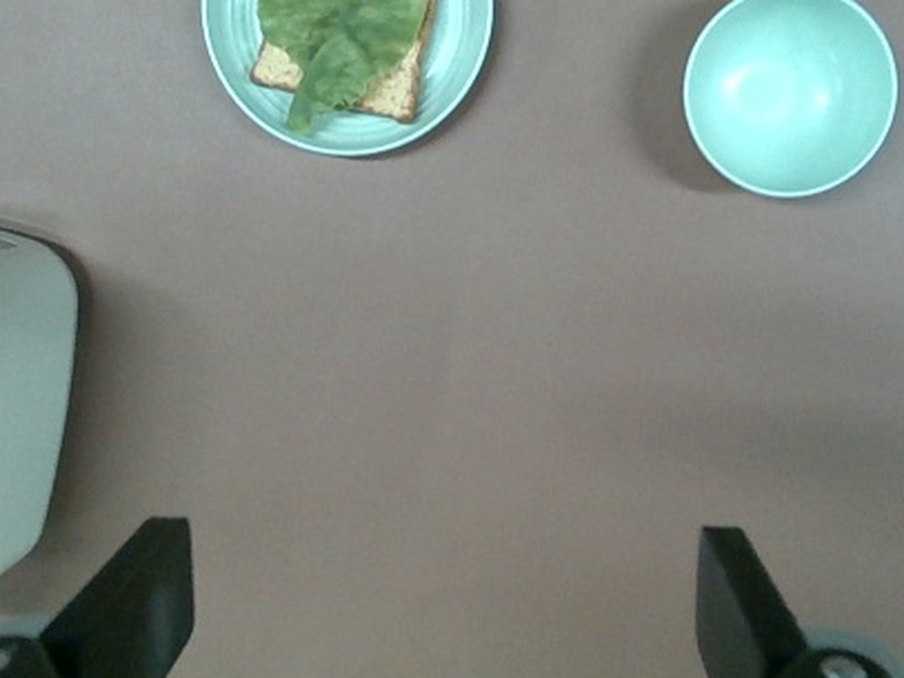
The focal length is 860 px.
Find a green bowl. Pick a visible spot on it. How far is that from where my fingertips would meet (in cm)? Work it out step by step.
Where the fingertips would meet: at (446, 573), depth ≈ 16.4 cm
Green bowl: at (791, 76), depth ≈ 58.7 cm
Ahead = object depth − fingertip depth = 58.7 − 16.4 = 42.3 cm
Right of the fingertips ≈ 21.0 cm
Down from the fingertips ≈ -17.9 cm
Total distance = √(ahead² + right² + down²) = √(42.3² + 21.0² + (-17.9)²) = 50.5 cm
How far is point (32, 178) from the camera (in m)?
0.63
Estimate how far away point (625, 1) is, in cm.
59.8
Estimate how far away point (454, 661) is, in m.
0.64
